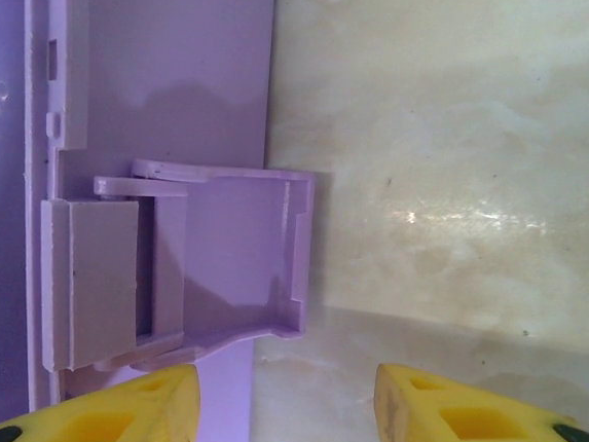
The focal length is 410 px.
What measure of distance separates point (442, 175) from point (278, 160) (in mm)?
52

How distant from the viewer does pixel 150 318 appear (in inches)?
3.61

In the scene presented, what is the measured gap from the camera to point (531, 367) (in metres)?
0.09

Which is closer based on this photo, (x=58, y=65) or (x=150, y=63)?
(x=58, y=65)

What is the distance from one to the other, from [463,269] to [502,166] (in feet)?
0.09

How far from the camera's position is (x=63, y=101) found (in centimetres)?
7.0

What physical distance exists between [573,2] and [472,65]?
2.1 centimetres

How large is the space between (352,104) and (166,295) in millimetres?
72

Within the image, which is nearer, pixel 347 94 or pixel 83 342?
pixel 83 342

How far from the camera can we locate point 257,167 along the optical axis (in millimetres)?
127

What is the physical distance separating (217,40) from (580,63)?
0.280 ft

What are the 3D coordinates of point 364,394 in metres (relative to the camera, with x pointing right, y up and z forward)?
(0.020, -0.051, 0.117)

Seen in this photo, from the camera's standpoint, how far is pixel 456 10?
0.325ft

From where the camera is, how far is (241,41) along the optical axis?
0.12m

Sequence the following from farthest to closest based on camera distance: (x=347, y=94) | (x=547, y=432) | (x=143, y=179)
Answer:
(x=347, y=94) → (x=143, y=179) → (x=547, y=432)

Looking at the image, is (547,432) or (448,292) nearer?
(547,432)

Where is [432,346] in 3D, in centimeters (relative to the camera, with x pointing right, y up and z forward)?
(3.6, -3.3, 10.5)

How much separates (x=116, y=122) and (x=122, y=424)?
0.06 meters

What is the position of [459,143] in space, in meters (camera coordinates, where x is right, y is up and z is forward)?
(0.040, 0.019, 0.100)

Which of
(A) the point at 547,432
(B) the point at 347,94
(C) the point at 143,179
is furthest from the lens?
(B) the point at 347,94

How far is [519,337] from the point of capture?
9.4cm

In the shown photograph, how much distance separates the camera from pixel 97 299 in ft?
0.25

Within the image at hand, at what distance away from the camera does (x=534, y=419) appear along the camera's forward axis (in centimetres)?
6.5
